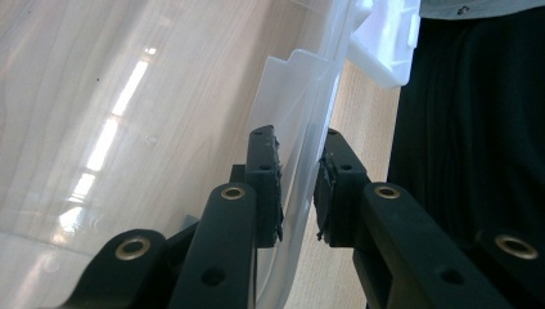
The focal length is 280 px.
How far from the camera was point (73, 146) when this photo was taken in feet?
0.532

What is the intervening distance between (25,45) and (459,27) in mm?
361

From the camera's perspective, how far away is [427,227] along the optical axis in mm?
62

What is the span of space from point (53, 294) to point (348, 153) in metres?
0.165

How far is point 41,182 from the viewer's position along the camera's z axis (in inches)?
6.07

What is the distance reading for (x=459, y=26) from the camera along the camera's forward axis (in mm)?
278

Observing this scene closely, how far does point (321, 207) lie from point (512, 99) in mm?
195

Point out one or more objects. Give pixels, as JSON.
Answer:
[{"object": "thin clear wall", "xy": [302, 83]}]

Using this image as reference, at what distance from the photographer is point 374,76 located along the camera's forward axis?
13.2 cm

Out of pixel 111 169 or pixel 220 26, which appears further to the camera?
pixel 220 26

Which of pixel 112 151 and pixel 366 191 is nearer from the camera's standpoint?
pixel 366 191

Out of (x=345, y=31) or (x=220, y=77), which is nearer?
(x=345, y=31)

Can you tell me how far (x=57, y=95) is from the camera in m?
0.167

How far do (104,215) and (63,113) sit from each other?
0.219ft

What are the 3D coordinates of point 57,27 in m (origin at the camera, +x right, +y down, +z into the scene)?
(-0.139, -0.082, 0.178)

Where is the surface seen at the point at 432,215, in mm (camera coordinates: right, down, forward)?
(122, 47, 212)

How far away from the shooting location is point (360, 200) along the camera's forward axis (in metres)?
0.083

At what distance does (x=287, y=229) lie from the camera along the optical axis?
0.094 metres
